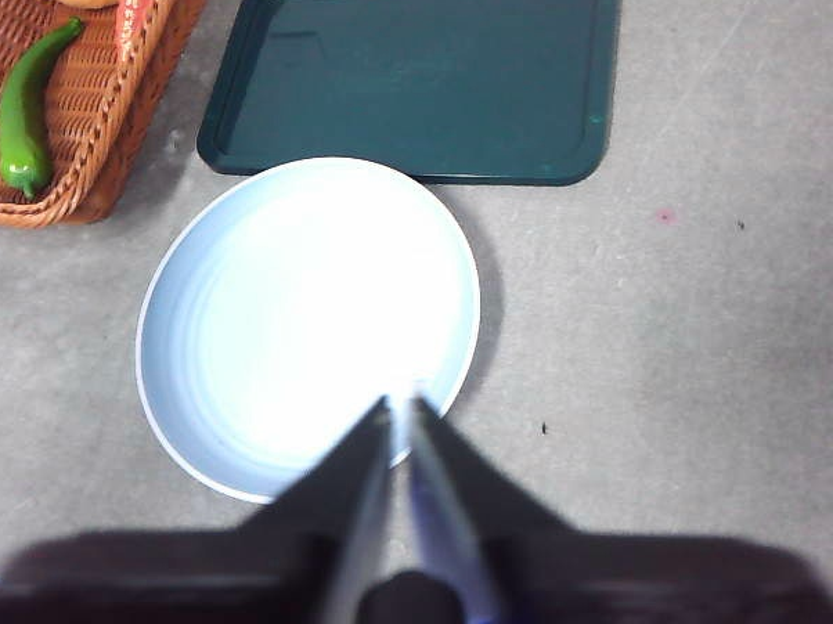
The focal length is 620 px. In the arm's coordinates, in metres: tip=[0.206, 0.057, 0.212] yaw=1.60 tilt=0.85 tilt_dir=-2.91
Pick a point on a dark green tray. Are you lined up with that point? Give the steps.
Dark green tray: pixel (418, 71)
Spot straight below the gripper: (490, 532)
Gap right in the picture ≈ -0.030 m
Gap up in the picture ≈ 0.280 m
Picture right, in the arm's axes = (cos(yaw), sin(yaw)) = (cos(1.60), sin(1.60)) = (-0.029, 1.000)
Picture up, in the arm's axes = (-sin(yaw), cos(yaw)) = (-1.000, -0.029)
Move = gap right * picture right + gap up * picture up = -0.030 * (-0.029, 1.000) + 0.280 * (-1.000, -0.029) = (-0.279, -0.038) m
Goal = tip + move = (0.206, 0.057) + (-0.279, -0.038) = (-0.073, 0.019) m
Distance to move = sqrt((-0.279)^2 + (-0.038)^2) = 0.282 m
Lined up (within 0.02 m)? 0.282 >= 0.02, so no
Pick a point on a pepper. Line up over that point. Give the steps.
Pepper: pixel (24, 107)
Spot straight below the gripper: (490, 532)
Gap right in the picture ≈ -0.302 m
Gap up in the picture ≈ 0.275 m
Picture right, in the arm's axes = (cos(yaw), sin(yaw)) = (cos(1.60), sin(1.60)) = (-0.029, 1.000)
Picture up, in the arm's axes = (-sin(yaw), cos(yaw)) = (-1.000, -0.029)
Move = gap right * picture right + gap up * picture up = -0.302 * (-0.029, 1.000) + 0.275 * (-1.000, -0.029) = (-0.266, -0.310) m
Goal = tip + move = (0.206, 0.057) + (-0.266, -0.310) = (-0.060, -0.253) m
Distance to move = sqrt((-0.266)^2 + (-0.310)^2) = 0.408 m
Lined up before the move (within 0.02 m)? 0.408 >= 0.02, so no
